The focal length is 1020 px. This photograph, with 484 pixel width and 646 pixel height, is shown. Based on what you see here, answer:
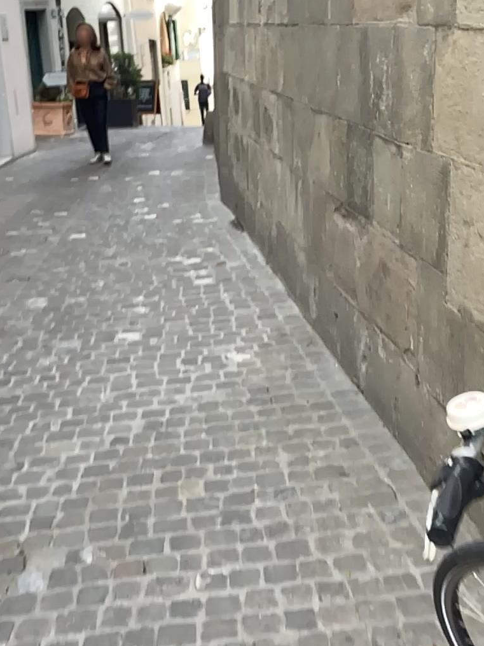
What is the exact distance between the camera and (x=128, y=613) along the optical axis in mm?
2662

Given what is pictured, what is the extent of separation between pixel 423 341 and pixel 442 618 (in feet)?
4.54

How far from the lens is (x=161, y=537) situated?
3020 mm

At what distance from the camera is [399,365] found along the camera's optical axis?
3366mm

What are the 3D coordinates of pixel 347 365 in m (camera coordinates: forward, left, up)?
(4.15, -0.43, -0.17)

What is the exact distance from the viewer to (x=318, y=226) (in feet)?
14.6

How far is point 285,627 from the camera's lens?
2541 millimetres

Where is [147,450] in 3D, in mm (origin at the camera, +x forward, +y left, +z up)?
(3618, 334, -451)

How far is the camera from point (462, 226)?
2779mm

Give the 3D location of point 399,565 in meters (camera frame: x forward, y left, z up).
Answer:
(2.75, -0.42, -0.65)

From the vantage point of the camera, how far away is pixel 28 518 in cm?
322

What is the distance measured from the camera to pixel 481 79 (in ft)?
8.34

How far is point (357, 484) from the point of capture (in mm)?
3233
